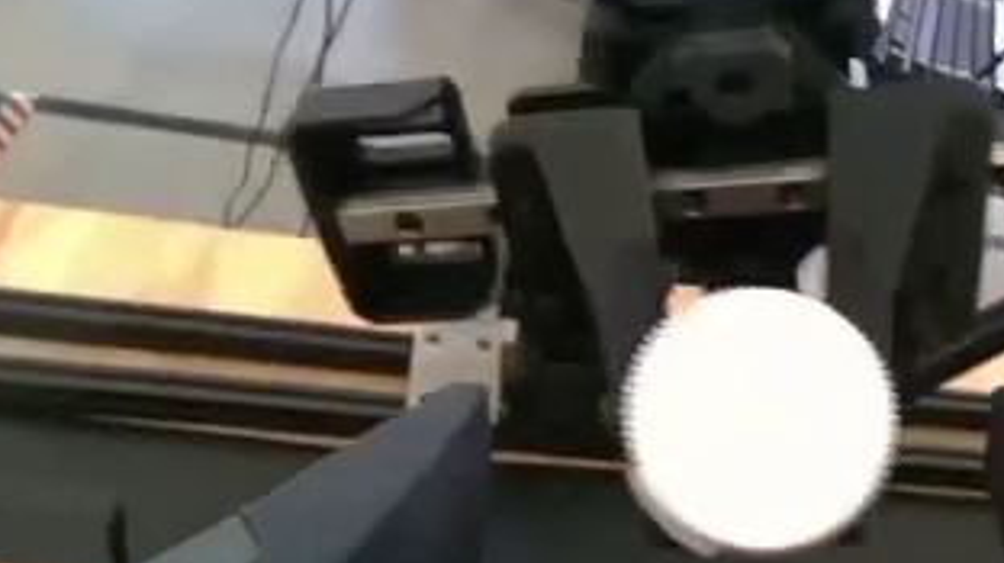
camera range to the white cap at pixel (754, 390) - 9.6 centimetres
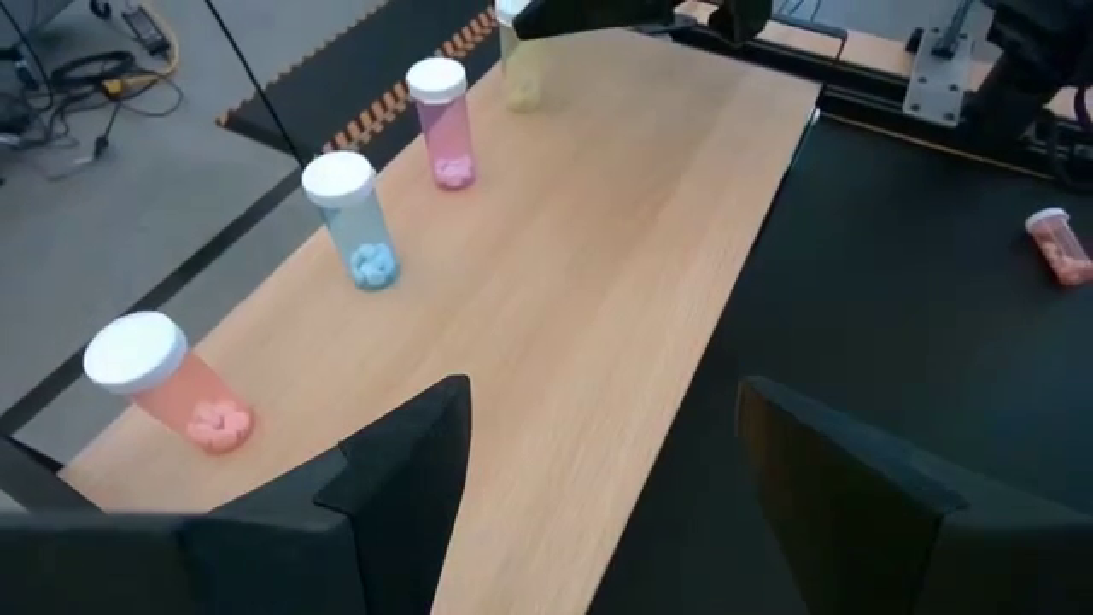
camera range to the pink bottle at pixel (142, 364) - 16.2 centimetres
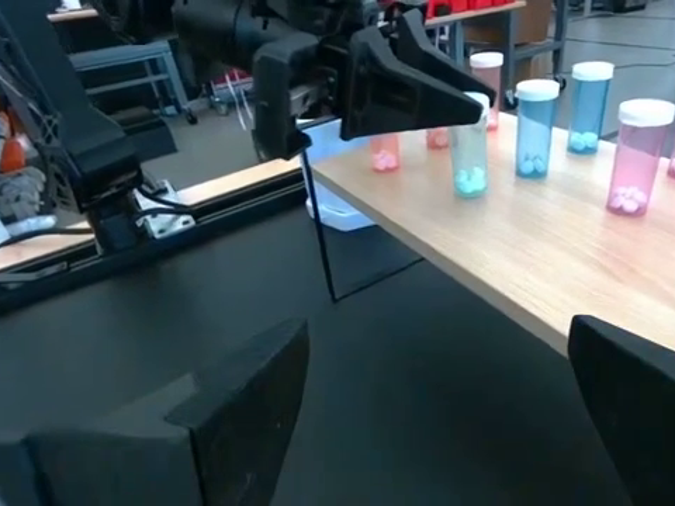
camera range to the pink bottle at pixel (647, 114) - 23.6 centimetres
